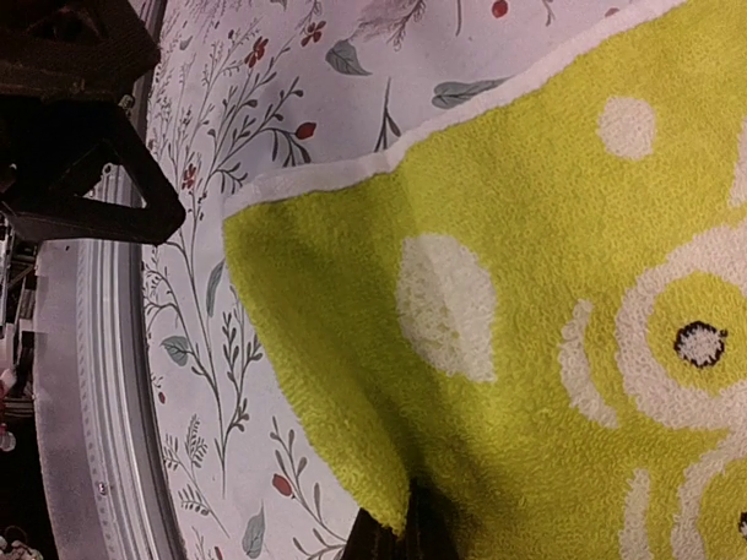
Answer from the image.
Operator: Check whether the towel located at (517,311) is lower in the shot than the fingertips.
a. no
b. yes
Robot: a
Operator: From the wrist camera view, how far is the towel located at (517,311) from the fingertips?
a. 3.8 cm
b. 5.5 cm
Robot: b
